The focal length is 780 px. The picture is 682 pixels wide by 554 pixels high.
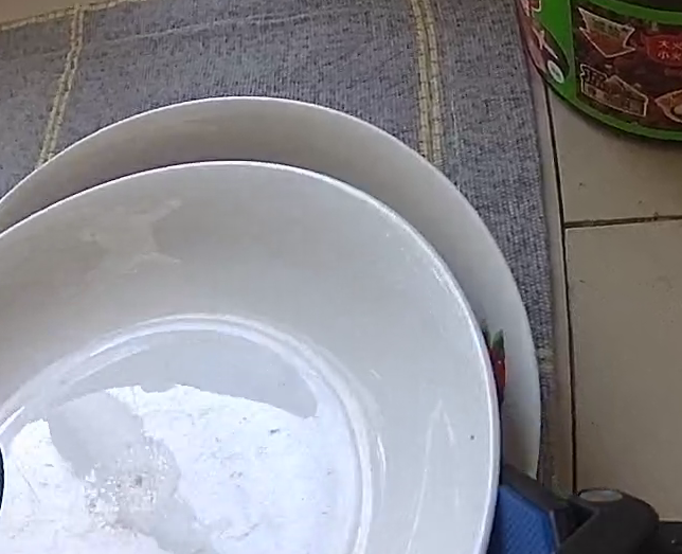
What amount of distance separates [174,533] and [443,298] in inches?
2.81

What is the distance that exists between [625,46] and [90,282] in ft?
0.472

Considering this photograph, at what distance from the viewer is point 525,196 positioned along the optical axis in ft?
0.717

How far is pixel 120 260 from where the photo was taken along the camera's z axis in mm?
175

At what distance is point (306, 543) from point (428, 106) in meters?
0.146

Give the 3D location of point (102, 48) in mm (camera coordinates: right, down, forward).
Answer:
(-94, -92, 296)

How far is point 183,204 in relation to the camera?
0.551 feet

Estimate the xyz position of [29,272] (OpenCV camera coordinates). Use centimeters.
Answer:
(-7.3, -0.1, 17.6)

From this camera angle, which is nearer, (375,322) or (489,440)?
(489,440)

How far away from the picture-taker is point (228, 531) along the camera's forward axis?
0.489 ft

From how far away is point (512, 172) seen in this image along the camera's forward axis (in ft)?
0.732

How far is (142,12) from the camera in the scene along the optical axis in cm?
29.9

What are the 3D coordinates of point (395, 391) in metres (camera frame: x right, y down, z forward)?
(0.010, 0.020, 0.139)

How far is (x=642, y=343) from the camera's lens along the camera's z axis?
19.4cm

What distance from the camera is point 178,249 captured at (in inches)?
6.72

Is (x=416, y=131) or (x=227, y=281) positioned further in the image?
(x=416, y=131)

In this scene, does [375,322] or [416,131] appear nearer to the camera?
[375,322]

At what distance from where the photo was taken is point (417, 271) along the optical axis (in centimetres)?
14.2

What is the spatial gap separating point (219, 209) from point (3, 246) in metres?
0.054

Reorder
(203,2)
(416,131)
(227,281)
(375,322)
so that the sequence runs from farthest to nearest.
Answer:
(203,2)
(416,131)
(227,281)
(375,322)

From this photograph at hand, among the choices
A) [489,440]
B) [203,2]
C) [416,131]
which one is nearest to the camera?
[489,440]

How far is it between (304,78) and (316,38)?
19 mm

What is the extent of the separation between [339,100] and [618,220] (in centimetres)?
9.7
